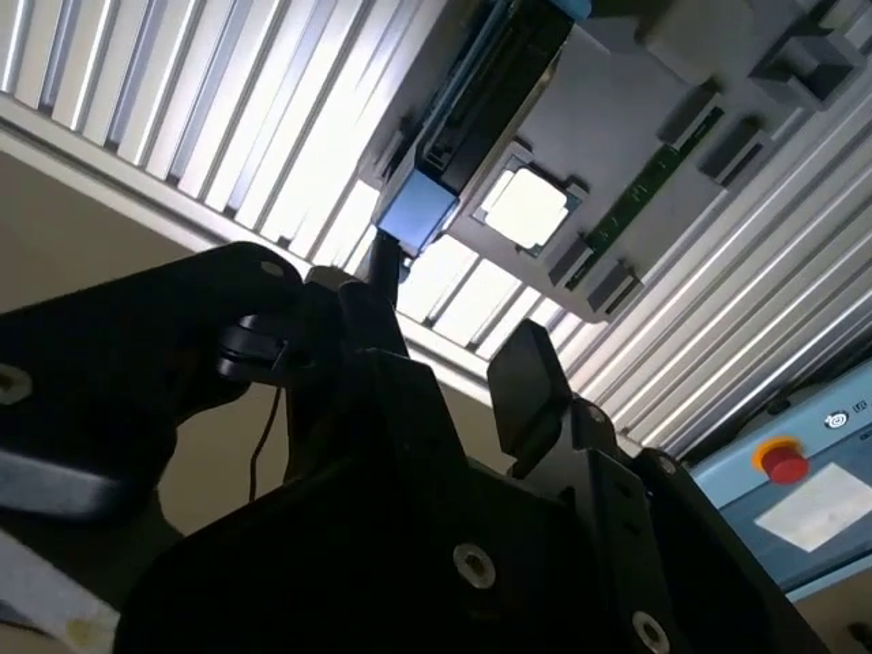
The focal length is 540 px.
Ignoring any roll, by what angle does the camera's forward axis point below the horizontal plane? 60°
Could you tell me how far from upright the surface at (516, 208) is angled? 89°
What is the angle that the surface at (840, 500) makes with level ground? 3°
